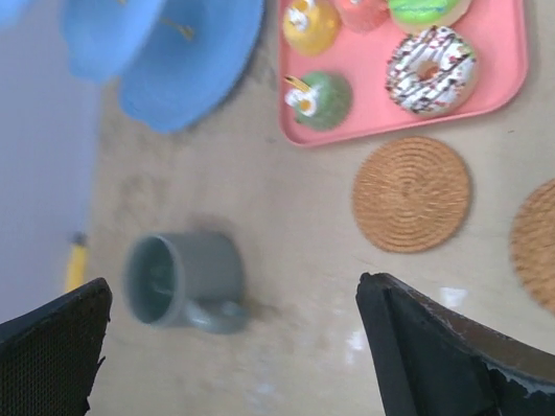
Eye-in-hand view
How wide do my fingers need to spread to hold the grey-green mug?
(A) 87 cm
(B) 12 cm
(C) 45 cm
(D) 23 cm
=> B
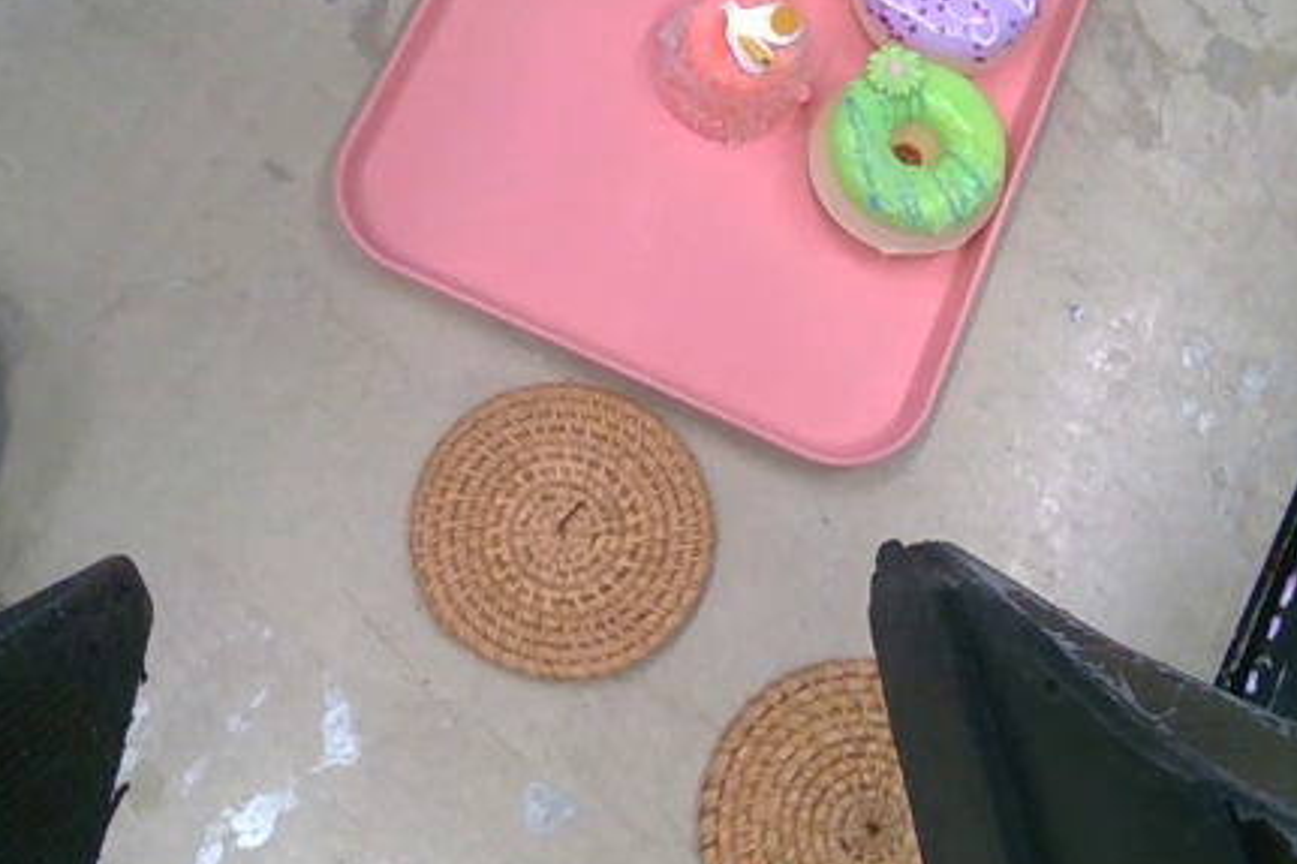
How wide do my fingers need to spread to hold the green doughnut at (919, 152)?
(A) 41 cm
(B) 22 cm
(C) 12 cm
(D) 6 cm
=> D
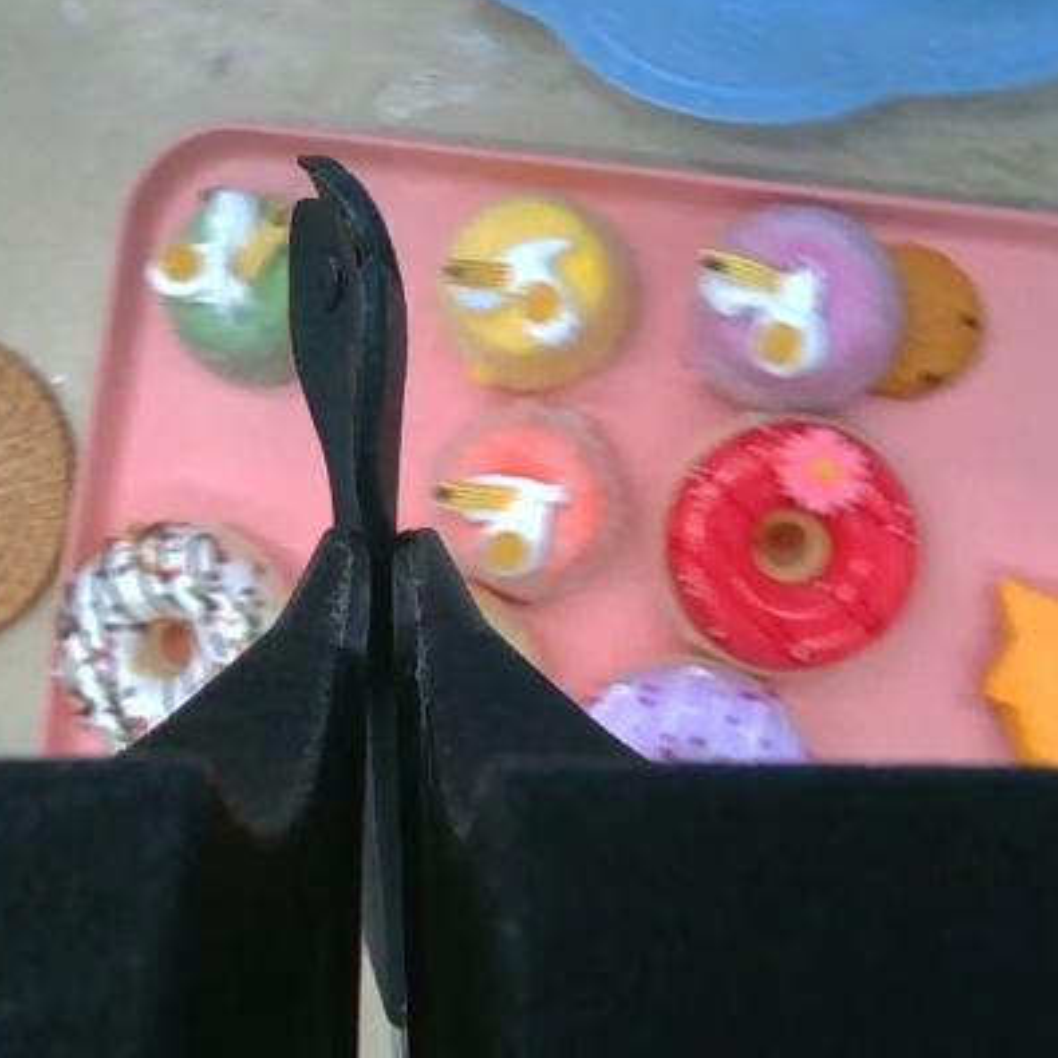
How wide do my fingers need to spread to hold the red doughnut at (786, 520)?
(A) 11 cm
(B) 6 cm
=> B
